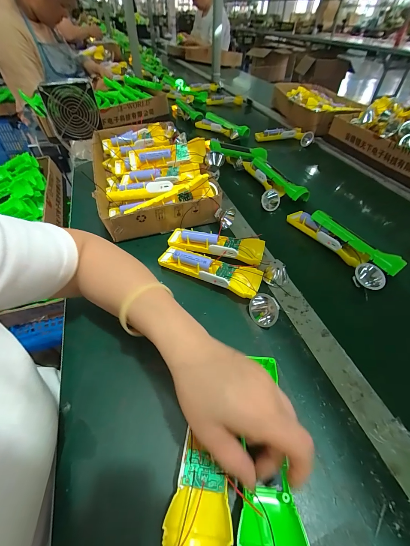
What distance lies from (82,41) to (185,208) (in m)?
2.41

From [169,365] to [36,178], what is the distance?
625 mm

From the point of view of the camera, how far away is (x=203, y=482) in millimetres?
207

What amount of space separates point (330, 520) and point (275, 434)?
0.406ft

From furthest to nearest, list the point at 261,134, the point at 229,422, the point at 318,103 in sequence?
the point at 318,103 > the point at 261,134 > the point at 229,422

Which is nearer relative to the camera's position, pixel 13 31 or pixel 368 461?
pixel 368 461

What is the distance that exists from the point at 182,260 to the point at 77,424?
0.793 feet

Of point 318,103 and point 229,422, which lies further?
point 318,103

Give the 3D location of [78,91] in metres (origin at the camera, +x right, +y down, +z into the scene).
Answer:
(-0.308, -0.442, 0.598)

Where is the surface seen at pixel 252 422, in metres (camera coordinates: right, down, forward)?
(0.033, 0.104, 0.171)

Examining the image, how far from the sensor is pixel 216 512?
0.21m

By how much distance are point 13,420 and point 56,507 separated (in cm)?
10.1

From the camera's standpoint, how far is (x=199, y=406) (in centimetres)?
18.6

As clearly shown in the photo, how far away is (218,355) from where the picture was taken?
0.20 meters

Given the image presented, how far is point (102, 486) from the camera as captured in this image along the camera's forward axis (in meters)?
0.23

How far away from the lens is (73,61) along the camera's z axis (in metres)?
1.01

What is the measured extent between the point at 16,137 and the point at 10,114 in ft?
0.40

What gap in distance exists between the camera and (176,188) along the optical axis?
16.95 inches

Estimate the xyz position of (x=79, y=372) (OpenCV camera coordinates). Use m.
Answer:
(-0.149, 0.118, 0.292)

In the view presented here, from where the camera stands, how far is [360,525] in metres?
0.21

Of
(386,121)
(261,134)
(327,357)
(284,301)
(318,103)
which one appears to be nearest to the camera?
(327,357)

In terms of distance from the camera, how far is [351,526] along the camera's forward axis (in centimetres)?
20.8

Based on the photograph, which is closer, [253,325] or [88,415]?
[88,415]
